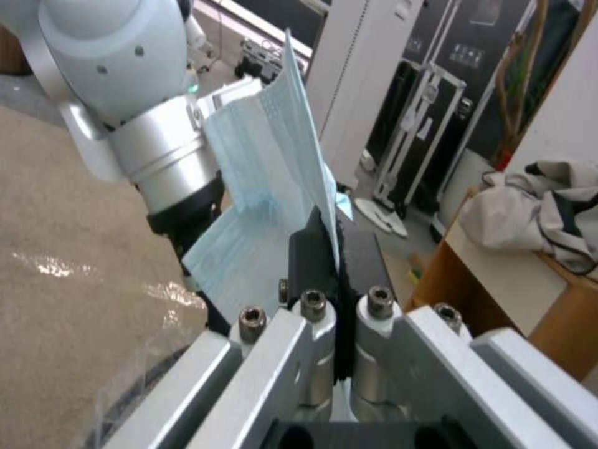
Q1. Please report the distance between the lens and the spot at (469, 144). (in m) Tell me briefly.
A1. Roughly 2.13 metres from the viewpoint.

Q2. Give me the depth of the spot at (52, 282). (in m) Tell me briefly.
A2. Its depth is about 0.66 metres.

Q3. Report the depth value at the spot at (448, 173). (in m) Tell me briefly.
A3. Looks like 2.12 metres.

